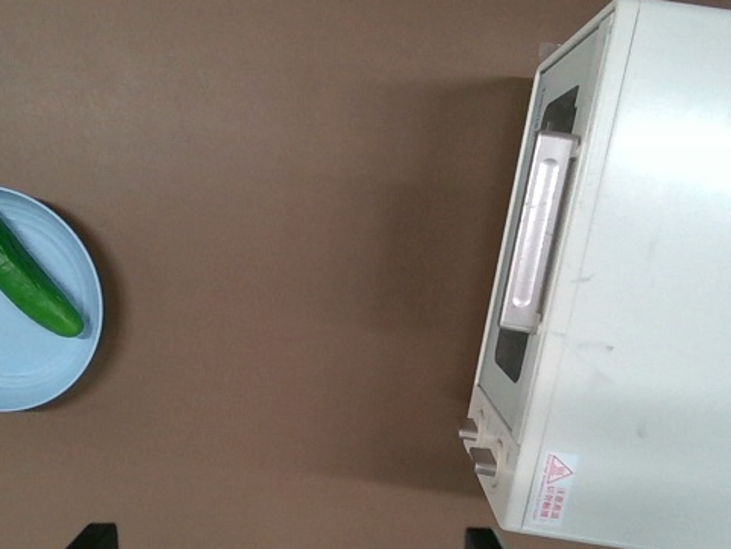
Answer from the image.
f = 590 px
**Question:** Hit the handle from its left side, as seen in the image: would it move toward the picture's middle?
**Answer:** no

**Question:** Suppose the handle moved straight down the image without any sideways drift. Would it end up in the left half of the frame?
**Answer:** no

